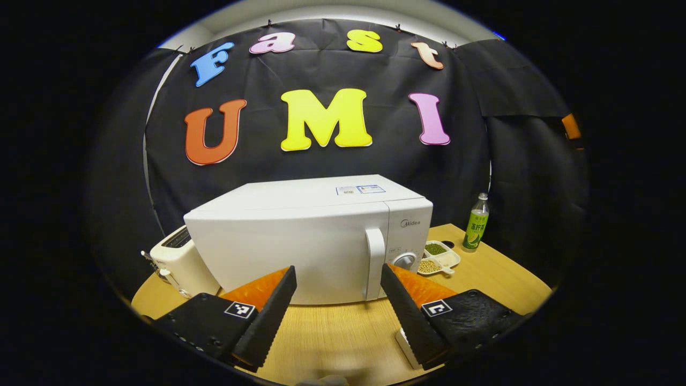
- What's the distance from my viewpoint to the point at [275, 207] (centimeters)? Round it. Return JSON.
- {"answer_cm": 22}
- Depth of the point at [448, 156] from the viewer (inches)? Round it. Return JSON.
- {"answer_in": 26}
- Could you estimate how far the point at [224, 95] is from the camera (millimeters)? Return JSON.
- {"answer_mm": 463}
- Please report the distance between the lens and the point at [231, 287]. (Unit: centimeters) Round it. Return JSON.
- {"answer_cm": 24}
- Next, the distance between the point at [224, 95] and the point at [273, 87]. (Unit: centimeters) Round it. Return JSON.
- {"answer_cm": 22}
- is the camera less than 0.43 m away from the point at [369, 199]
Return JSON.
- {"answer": true}
